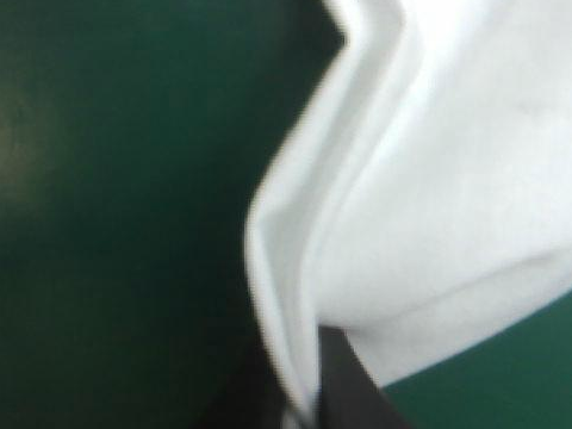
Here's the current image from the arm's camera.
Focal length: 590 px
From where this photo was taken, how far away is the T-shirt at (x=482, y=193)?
Estimated at 11.5 centimetres.
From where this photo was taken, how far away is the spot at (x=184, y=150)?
Estimated at 10.8 centimetres.
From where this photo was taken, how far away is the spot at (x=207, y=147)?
Estimated at 10.8 centimetres.
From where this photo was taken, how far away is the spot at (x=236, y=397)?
Estimated at 8.8 centimetres.
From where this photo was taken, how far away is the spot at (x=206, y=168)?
Estimated at 10.9 centimetres.
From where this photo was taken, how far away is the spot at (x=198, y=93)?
Estimated at 10.4 centimetres.
